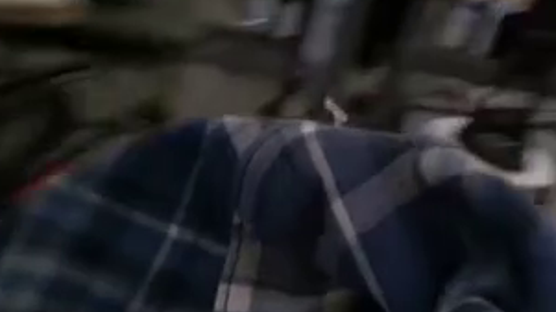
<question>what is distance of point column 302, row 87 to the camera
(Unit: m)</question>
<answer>From the viewpoint of this photo, point column 302, row 87 is 2.741 m away.</answer>
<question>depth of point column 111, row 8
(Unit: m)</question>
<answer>Point column 111, row 8 has a depth from the camera of 0.876 m.</answer>
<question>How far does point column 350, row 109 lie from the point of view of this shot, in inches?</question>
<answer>The depth of point column 350, row 109 is 98.6 in.</answer>
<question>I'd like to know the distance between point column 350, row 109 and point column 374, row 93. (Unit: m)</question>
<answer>Going straight from point column 350, row 109 to point column 374, row 93 covers 0.121 m.</answer>
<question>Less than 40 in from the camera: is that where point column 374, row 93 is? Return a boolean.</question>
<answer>False</answer>
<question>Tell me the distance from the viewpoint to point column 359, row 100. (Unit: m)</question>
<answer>The depth of point column 359, row 100 is 2.495 m.</answer>
